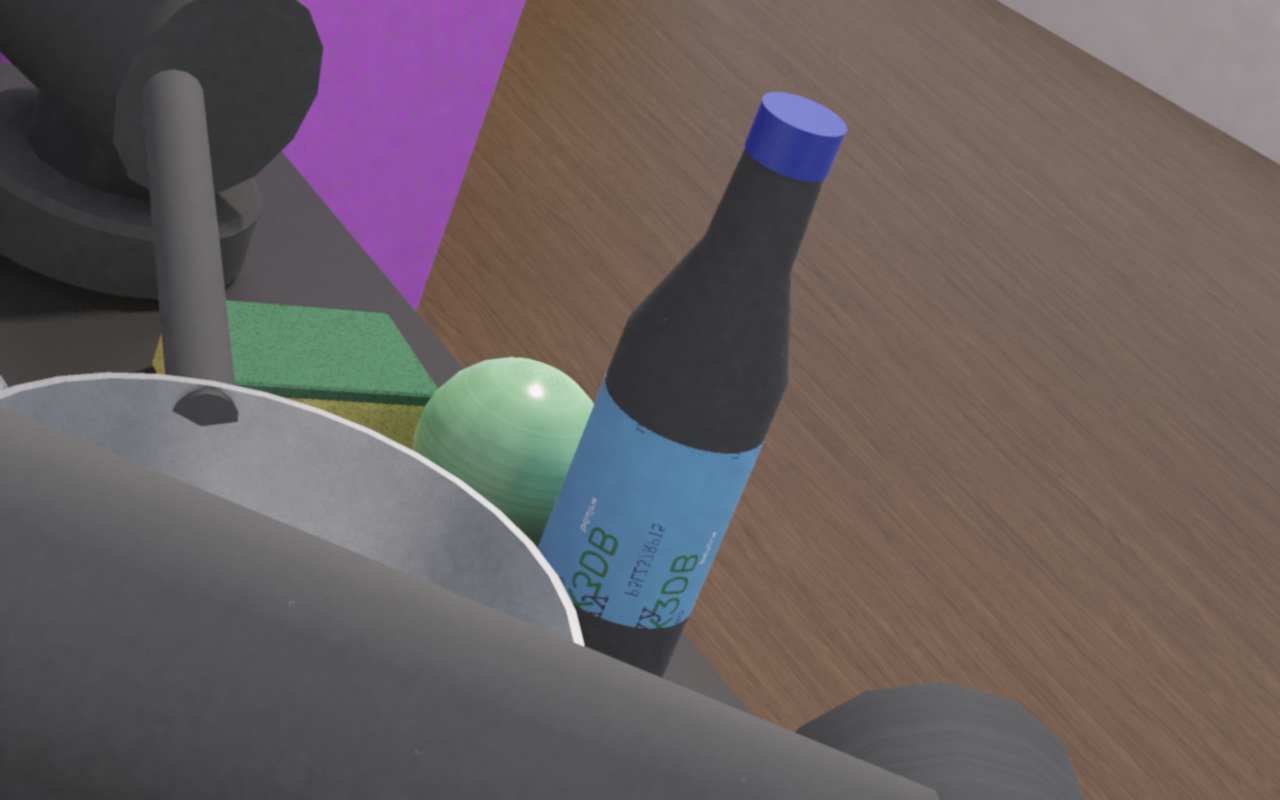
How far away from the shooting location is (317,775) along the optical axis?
0.493 meters

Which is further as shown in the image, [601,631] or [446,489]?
[601,631]

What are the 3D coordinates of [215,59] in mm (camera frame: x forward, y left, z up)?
(1126, 168, 135)

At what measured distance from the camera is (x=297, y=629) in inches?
19.21

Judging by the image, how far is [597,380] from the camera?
280.0 cm

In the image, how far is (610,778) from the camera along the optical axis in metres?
0.526

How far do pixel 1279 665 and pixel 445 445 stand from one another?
1.875m

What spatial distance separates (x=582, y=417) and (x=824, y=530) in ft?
5.401

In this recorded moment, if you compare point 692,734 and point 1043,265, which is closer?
point 692,734

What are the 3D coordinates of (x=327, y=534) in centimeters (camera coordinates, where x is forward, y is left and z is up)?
(91.6, 10.1, -4.3)

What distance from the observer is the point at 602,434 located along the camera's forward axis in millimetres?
982

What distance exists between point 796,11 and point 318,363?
296.1 cm

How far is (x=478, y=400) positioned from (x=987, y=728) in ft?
1.513

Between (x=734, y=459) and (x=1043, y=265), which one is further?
(x=1043, y=265)

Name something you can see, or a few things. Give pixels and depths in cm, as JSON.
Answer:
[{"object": "bottle", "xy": [690, 400], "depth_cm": 95.9}]

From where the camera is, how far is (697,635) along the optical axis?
8.034ft

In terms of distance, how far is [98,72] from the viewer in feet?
3.647

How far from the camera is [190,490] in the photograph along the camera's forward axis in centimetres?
49.3
